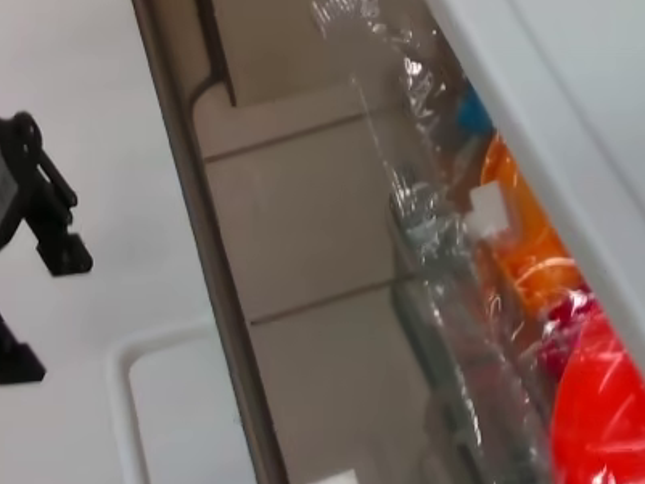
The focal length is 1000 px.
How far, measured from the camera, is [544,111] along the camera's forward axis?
223 mm

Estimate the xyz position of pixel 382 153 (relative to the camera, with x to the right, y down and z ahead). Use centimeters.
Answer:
(1.9, -2.8, 31.6)

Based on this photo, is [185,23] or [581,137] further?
[185,23]

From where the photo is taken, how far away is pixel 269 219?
33.6 cm

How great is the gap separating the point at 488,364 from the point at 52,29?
1.360ft

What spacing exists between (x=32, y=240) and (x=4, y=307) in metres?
0.04

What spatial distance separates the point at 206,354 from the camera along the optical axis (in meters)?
0.49

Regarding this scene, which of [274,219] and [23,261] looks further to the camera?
[23,261]

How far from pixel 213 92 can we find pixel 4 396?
9.41 inches

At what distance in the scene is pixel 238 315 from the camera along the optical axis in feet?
0.79

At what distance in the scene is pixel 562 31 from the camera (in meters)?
0.23

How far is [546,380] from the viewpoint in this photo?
26.3 cm

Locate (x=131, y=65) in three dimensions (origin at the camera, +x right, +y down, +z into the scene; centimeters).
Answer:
(-10.8, -10.0, 57.8)

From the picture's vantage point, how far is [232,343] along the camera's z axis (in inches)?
9.29

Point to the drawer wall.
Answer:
(345, 393)

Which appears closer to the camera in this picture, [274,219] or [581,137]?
[581,137]

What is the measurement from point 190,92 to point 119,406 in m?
0.21

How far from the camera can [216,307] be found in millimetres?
240
